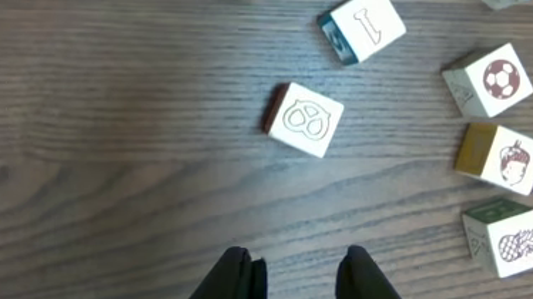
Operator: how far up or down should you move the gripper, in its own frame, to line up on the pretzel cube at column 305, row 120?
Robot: Down 34 millimetres.
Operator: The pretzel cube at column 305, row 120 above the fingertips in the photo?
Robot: Yes.
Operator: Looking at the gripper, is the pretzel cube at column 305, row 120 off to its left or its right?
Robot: Right.
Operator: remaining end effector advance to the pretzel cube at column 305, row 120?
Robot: Approximately 134 millimetres.
